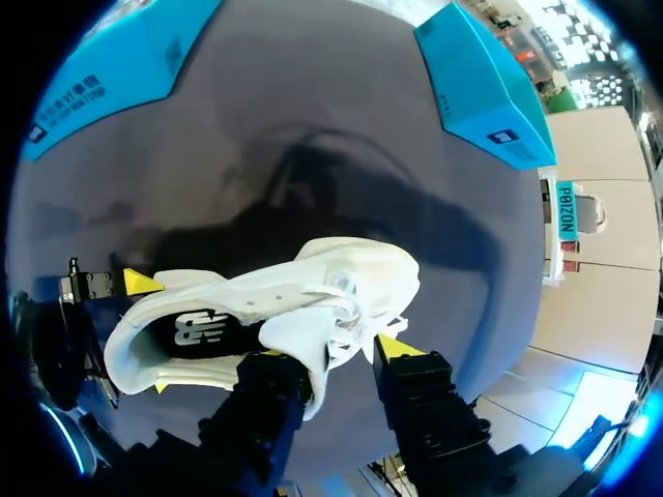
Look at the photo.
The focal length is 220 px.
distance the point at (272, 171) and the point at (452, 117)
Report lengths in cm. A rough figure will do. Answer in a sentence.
The distance of the point at (272, 171) from the point at (452, 117) is about 30 centimetres.

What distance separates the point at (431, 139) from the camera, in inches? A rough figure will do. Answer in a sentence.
From where the picture was taken, the point at (431, 139) is about 11 inches away.

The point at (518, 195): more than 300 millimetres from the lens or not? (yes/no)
Yes.

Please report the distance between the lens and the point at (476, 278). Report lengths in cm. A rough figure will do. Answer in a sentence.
From the lens, the point at (476, 278) is about 36 centimetres away.

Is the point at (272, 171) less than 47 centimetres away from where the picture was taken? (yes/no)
Yes.

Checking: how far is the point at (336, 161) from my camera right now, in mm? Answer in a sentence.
The point at (336, 161) lies at roughly 230 millimetres from the camera.

